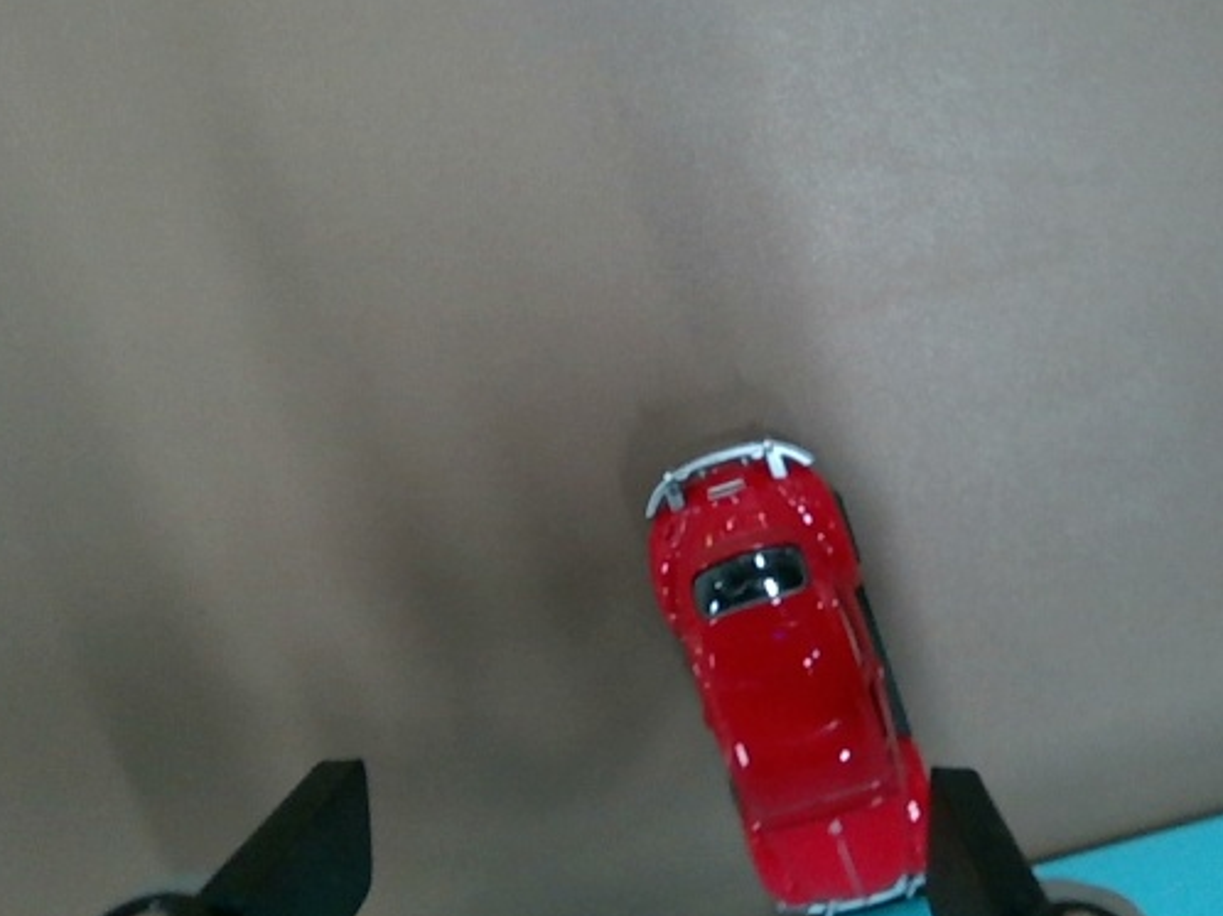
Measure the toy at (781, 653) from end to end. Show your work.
True span ≈ 11.0 cm
Endpoints: (719, 453), (859, 903)
Span in pixels = √((859 − 719)² + (903 − 453)²) = 471 px
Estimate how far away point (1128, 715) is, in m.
0.227
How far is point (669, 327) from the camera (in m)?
0.215
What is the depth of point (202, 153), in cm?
21.2
